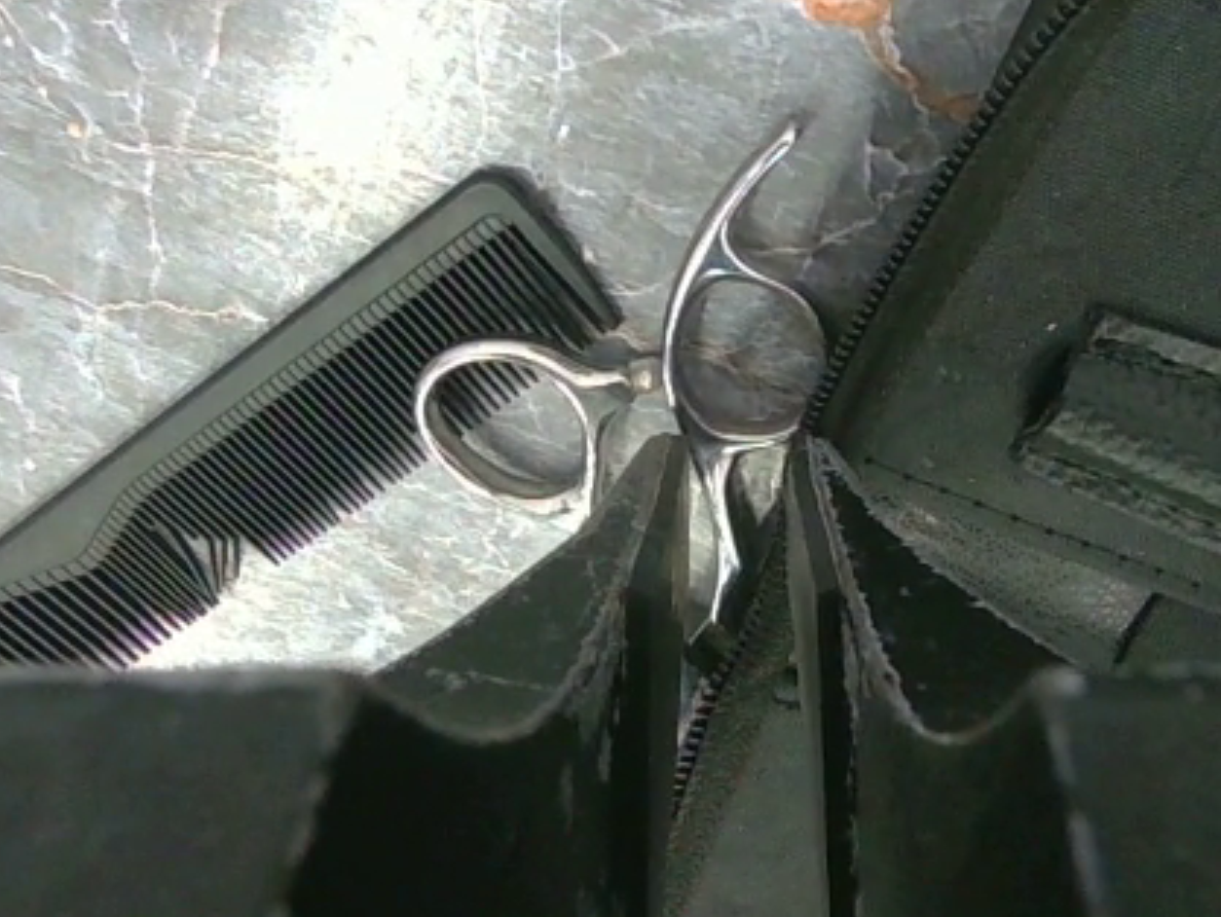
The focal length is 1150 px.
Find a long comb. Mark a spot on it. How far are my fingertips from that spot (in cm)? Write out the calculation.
Where the fingertips would meet: pixel (739, 463), depth ≈ 14.9 cm
Long comb: pixel (235, 448), depth ≈ 16.1 cm
Forward = object depth − fingertip depth = 16.1 − 14.9 = 1.2 cm
Right of the fingertips ≈ -7.1 cm
Down from the fingertips ≈ 0.0 cm
Total distance = √(forward² + right² + down²) = √(1.2² + (-7.1)² + 0.0²) = 7.2 cm
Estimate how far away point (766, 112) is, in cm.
13.8
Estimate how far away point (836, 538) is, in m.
0.112
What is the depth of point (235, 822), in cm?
3.3
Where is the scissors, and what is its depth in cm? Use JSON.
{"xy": [673, 375], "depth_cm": 15.2}
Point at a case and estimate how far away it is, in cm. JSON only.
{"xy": [1140, 156], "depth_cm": 12.9}
